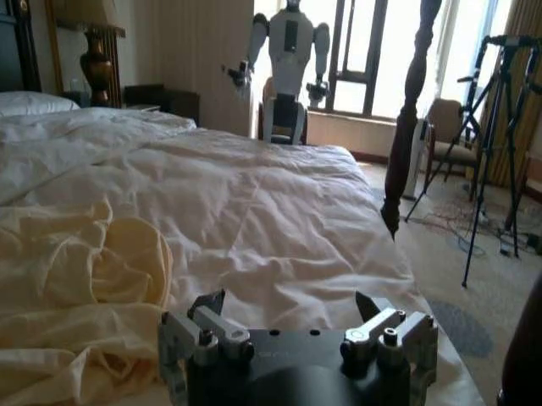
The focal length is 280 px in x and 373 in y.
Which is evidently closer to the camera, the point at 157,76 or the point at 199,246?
the point at 199,246

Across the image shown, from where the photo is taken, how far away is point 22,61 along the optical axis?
5.706 ft

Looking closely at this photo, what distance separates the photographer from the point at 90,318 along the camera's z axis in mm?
387

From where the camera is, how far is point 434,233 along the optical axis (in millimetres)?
2465

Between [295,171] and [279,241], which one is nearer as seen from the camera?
[279,241]

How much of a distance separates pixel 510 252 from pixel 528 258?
12.1 cm

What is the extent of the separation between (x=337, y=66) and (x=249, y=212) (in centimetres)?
410.2

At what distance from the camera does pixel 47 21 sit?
6.237 feet

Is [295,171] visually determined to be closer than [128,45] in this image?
Yes

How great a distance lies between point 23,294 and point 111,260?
0.117 meters

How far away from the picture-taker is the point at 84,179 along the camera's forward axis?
85.5cm

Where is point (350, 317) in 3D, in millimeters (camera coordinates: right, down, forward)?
(131, 141, 475)

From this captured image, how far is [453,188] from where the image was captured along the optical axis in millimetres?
3699

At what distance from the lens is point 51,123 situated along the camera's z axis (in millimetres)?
1115

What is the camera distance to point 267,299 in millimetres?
508

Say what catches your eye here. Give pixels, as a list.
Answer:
- armchair [445, 140]

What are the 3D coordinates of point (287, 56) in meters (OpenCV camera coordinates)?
(0.084, -0.739, 1.771)

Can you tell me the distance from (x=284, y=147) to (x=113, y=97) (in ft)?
5.676
